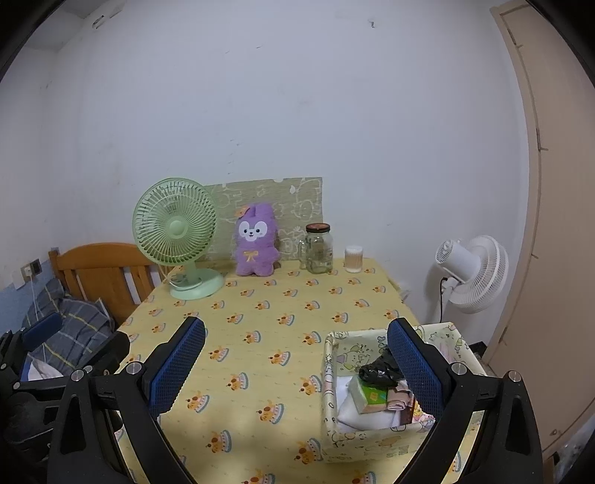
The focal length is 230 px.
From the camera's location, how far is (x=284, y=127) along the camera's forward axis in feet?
2.087

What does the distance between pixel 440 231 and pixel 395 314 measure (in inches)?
19.44

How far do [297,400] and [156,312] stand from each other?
1.423 feet

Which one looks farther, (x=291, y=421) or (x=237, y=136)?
(x=237, y=136)

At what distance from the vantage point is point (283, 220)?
745 mm

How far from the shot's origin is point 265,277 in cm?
68.3

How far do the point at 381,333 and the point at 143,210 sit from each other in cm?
52.1

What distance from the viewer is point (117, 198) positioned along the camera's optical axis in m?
0.688

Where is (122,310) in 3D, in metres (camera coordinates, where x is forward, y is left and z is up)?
(0.839, 0.821, -0.263)

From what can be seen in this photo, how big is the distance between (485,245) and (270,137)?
2.650 feet

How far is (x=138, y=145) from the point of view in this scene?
0.623 meters

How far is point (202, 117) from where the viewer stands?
2.005 ft

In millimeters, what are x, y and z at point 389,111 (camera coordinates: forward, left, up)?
(607, -311, 477)

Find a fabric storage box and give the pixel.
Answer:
[334, 372]

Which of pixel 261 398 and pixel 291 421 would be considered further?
pixel 261 398

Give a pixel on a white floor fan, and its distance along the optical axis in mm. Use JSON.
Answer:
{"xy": [472, 272], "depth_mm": 594}

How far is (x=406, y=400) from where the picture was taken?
205 millimetres

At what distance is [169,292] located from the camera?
0.602 m

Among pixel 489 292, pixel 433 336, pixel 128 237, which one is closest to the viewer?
pixel 433 336
